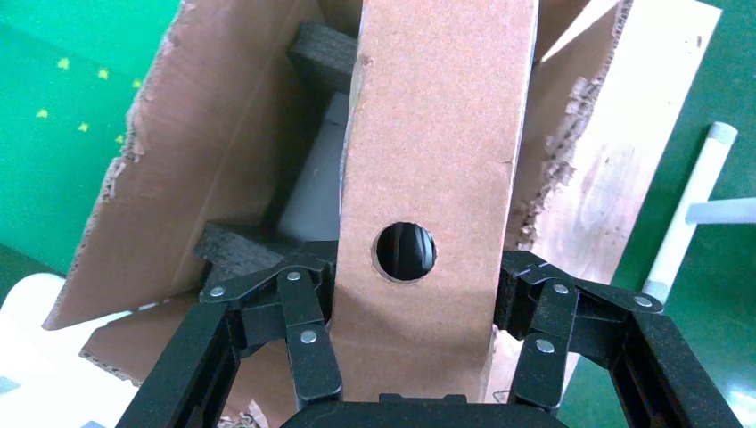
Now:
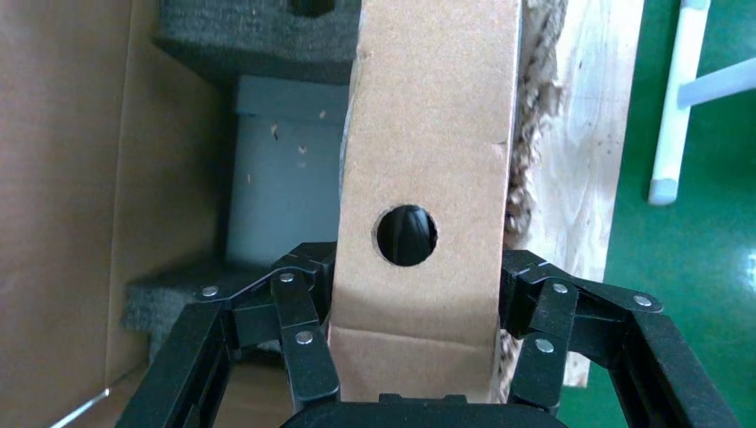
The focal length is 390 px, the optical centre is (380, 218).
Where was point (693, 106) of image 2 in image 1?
[699, 224]
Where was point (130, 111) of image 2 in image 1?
[256, 96]
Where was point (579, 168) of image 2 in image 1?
[584, 250]
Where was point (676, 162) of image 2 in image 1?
[672, 270]
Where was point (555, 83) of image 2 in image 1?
[571, 164]
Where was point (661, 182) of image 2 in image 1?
[654, 284]
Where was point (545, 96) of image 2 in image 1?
[562, 171]
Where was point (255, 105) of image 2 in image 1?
[339, 117]
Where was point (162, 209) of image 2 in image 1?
[247, 174]
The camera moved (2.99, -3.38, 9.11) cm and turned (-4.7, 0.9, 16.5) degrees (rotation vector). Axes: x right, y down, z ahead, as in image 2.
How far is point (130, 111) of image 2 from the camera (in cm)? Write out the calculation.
Match in image 1: (256, 96)
Lens distortion: small
Without the rotation = (256, 96) rotated by (4.7, -0.9, -16.5) degrees = (211, 103)
Disparity in x = 211 - 130 = 81 px
Pixels from centre = 211 - 380 = -169 px
Depth = (focal length × move right - pixels from centre × move ahead) / disparity = (390 × 2.99 - (-169) × 9.11) / 81 = (1166.1 - (-1539.59)) / 81 = 2705.69 / 81 = 33.4 cm
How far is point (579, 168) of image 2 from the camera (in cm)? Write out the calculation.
Match in image 1: (584, 250)
Lens distortion: small
Without the rotation = (584, 250) rotated by (4.7, -0.9, -16.5) degrees = (573, 160)
Disparity in y = 160 - 168 = -8 px, too small to triangulate
Estimated depth ≈ 90.7 cm
